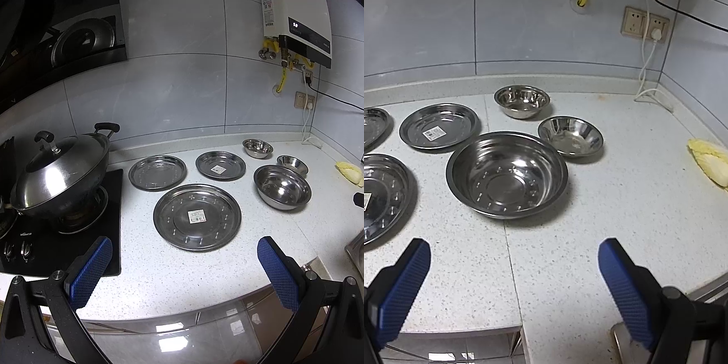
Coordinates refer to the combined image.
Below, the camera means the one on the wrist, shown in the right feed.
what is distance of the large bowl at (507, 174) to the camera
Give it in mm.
444 millimeters
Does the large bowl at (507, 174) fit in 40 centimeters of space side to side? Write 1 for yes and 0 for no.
1
